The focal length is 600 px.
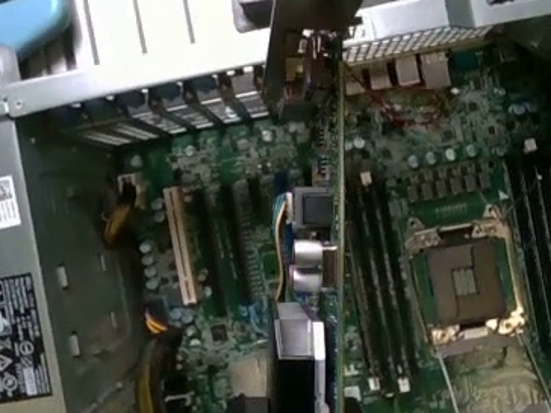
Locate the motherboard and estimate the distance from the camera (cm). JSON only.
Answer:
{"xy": [454, 171], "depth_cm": 43.1}

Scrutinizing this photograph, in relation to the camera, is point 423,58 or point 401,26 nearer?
point 401,26

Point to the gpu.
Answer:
(317, 262)

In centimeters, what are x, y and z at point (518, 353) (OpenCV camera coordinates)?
(17.2, 10.4, 42.8)

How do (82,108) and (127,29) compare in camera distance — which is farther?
(127,29)

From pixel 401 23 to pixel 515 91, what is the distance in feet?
0.598

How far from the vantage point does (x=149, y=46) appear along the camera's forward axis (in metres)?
0.466

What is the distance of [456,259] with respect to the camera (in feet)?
1.410

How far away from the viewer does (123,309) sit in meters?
0.413

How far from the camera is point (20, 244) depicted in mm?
301

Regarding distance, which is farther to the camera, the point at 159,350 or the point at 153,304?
the point at 153,304

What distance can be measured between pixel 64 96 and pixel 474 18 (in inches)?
8.22

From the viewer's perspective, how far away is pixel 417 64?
40.9 cm

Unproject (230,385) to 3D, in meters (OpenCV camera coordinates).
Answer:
(-0.033, 0.132, 0.442)

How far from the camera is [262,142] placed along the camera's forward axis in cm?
44.0

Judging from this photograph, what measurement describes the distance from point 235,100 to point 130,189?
9.8 centimetres

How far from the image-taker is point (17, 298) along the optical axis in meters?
0.301

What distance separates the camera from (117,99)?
1.089 ft

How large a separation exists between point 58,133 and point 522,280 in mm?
329
